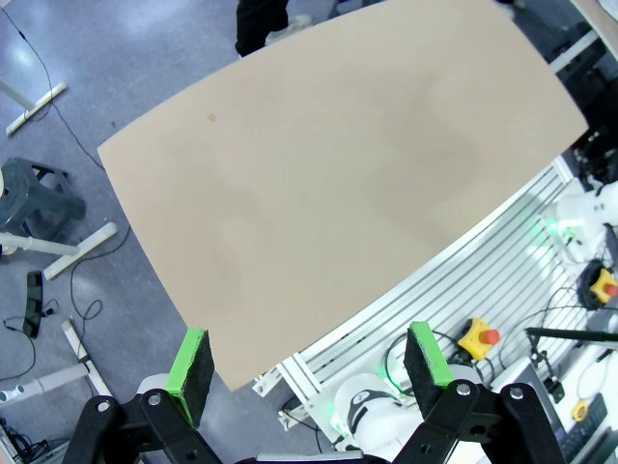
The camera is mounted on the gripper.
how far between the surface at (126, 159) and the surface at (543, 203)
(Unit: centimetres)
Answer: 110.7
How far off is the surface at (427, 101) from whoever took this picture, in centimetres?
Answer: 73.5
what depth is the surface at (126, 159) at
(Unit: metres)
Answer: 0.671
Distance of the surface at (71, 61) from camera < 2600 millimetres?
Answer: Yes.
